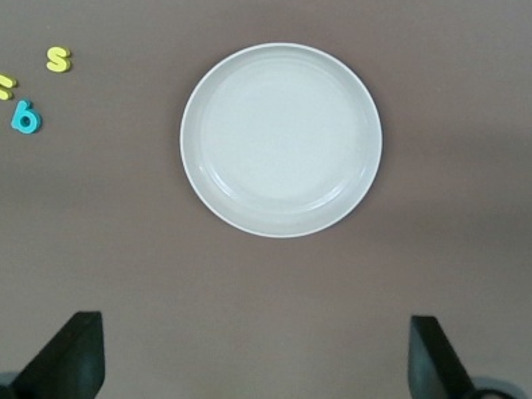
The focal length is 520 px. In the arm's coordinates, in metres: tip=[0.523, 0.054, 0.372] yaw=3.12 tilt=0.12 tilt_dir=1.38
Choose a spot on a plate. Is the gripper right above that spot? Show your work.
Plate: pixel (282, 131)
Going straight down, the gripper lands at: (288, 111)
Offset right in the image ≈ -0.008 m
Offset up in the image ≈ -0.021 m
Image right, in the arm's axes = (cos(yaw), sin(yaw)) = (cos(3.12), sin(3.12)) = (-1.000, 0.022)
Image up, in the arm's axes = (-sin(yaw), cos(yaw)) = (-0.022, -1.000)
Move = offset right × image right + offset up × image up = -0.008 × (-1.000, 0.022) + (-0.021) × (-0.022, -1.000) = (0.008, 0.021) m
Target = tip + move = (0.523, 0.054) + (0.008, 0.021) = (0.531, 0.075) m
Length of the move = √(0.008² + 0.021²) = 0.022 m
Lined up (within 0.02 m)? 0.022 ≥ 0.02, so no
